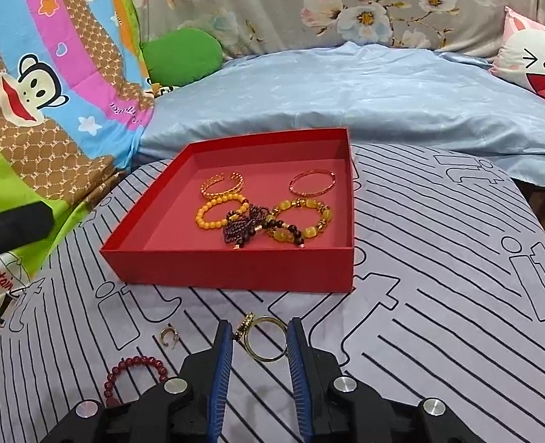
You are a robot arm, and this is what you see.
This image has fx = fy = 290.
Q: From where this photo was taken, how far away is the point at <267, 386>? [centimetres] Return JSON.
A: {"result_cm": 18.1}
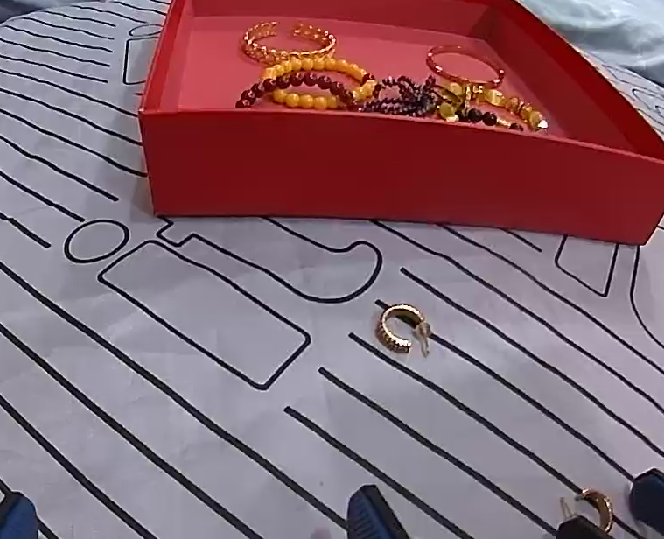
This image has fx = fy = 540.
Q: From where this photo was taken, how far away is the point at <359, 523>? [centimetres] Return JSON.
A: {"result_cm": 10.9}
